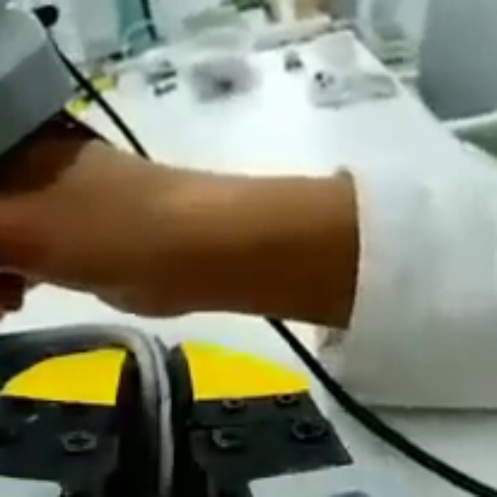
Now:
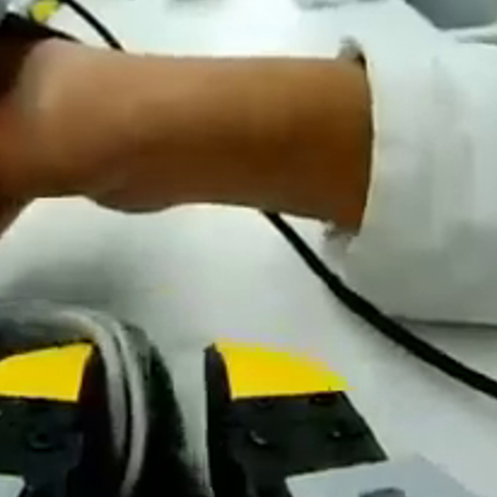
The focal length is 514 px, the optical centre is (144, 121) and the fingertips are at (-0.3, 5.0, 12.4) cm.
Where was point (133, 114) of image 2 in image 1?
[153, 221]
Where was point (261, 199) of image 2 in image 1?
[264, 305]
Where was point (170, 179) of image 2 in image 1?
[182, 285]
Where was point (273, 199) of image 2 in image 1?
[275, 305]
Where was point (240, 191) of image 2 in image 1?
[244, 298]
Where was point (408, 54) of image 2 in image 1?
[392, 172]
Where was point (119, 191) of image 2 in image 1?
[135, 295]
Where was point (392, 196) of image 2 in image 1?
[375, 295]
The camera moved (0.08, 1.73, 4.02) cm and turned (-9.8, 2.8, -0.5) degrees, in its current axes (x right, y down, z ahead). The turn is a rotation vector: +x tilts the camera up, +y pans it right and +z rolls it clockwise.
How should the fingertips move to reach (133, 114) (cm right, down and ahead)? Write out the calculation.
Match in image 1: (153, 221)
Lens distortion: too large to triangulate
Depth ≈ 15.1 cm
Right of the camera = (x - centre x) * depth / focal length = (133 - 144) * 15.1 / 514 = -0.3 cm
Down from the camera = (y - centre y) * depth / focal length = (114 - 121) * 15.1 / 514 = -0.2 cm
From the fingertips = (right, down, depth) - fingertips = (-0.3, -0.2, 15.1) - (-0.3, 5.0, 12.4) = (0.0, -5.2, 2.7) cm
Is that point where the fingertips would close? no
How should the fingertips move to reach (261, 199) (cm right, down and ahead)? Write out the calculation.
Match in image 1: (264, 305)
Lens distortion: too large to triangulate
Depth ≈ 15.9 cm
Right of the camera = (x - centre x) * depth / focal length = (261 - 144) * 15.9 / 514 = 3.6 cm
Down from the camera = (y - centre y) * depth / focal length = (199 - 121) * 15.9 / 514 = 2.4 cm
From the fingertips = (right, down, depth) - fingertips = (3.6, 2.4, 15.9) - (-0.3, 5.0, 12.4) = (3.9, -2.6, 3.5) cm
Is that point where the fingertips would close? no
